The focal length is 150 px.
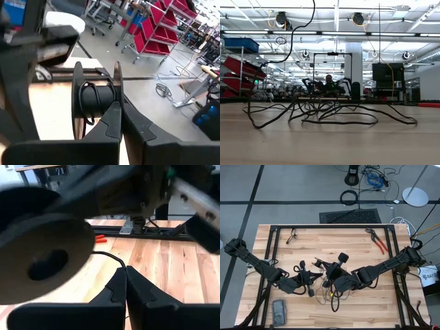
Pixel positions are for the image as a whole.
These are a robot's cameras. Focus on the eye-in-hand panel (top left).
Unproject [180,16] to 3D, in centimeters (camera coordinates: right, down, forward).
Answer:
(144.7, -135.4, 303.4)

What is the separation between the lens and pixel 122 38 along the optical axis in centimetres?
361.7

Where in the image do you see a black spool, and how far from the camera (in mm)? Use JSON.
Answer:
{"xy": [96, 99], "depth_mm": 120}

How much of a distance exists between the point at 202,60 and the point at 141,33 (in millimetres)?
3342

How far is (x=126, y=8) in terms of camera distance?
3485 mm

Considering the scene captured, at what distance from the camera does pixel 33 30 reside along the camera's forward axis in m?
0.409

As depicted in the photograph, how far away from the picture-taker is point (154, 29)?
9.396 feet

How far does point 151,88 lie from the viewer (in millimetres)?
2660

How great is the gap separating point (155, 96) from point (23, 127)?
255.3cm

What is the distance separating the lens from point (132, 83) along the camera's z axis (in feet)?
8.144

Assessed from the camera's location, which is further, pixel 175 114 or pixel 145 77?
pixel 145 77

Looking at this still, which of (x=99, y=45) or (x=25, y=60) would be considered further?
(x=99, y=45)

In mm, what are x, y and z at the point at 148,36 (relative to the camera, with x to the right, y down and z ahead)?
(757, -903, 2944)

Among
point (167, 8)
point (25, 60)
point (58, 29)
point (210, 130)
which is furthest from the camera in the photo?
point (167, 8)

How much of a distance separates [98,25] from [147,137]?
13.694ft

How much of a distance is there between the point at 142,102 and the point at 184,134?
712 millimetres

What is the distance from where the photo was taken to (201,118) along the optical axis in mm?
2285

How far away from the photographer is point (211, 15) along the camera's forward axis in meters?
4.520
